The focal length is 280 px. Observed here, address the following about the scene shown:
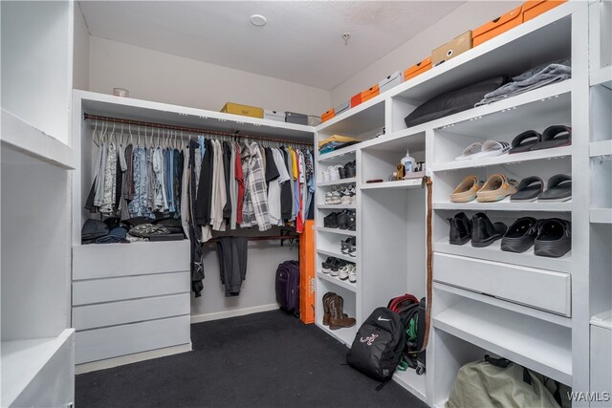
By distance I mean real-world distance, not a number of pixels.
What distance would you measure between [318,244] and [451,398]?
1579 millimetres

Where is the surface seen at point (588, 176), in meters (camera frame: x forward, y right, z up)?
(1.06, 1.06, 0.10)

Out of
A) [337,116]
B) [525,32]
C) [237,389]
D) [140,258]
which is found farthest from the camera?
[337,116]

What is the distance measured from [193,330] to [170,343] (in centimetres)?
48

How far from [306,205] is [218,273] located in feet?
3.78

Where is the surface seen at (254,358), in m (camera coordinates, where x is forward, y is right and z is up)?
(2.14, -0.38, -1.16)

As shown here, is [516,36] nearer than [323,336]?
Yes

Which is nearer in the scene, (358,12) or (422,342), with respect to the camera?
(422,342)

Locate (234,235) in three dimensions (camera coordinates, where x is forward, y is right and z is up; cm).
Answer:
(301, -75, -33)

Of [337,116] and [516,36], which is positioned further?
[337,116]

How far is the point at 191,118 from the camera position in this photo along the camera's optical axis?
97.7 inches

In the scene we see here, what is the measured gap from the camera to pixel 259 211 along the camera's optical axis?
2.62 meters

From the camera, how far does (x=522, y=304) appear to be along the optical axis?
1250 millimetres

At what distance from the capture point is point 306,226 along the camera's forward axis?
9.27ft

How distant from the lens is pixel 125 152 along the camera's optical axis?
2309 mm

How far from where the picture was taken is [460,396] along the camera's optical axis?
1.48 m

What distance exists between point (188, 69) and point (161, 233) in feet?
5.73

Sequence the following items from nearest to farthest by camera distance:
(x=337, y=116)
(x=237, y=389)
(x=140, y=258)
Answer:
(x=237, y=389)
(x=140, y=258)
(x=337, y=116)

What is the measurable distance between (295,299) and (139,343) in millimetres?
1391

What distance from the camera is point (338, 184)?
277cm

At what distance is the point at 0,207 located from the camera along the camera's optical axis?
50 cm

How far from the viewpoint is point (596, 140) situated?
1.07m

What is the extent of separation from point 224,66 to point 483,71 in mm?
2509
